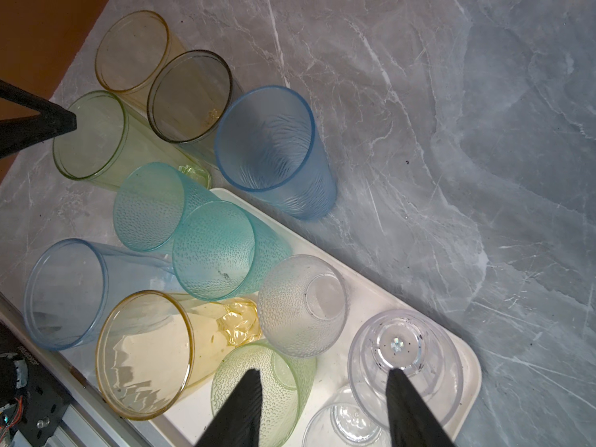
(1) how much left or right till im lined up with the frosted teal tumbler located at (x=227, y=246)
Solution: That's 8.0 cm to the left.
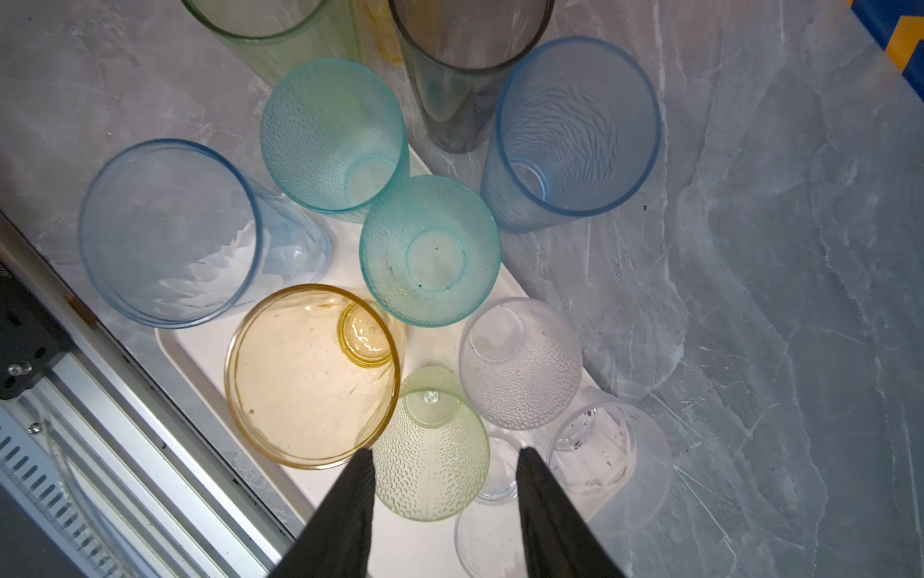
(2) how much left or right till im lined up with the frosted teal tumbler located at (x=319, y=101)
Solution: That's 7.0 cm to the left.
